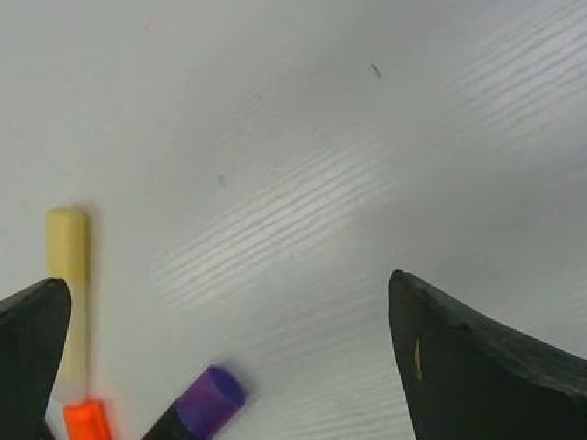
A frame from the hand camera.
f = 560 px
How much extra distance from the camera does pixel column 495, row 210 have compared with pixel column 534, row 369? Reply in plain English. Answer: It's 14.8 cm farther away.
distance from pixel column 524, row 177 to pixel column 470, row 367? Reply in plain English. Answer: About 15.1 cm.
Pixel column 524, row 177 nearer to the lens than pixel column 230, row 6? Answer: yep
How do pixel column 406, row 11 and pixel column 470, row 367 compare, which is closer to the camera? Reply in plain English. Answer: Pixel column 470, row 367 sits closer.
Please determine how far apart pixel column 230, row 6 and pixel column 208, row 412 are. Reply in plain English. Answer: 20.1 cm
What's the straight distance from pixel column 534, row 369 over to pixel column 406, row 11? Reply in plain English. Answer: The distance is about 18.7 cm.
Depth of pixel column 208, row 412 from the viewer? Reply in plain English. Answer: It's about 27.6 cm away.
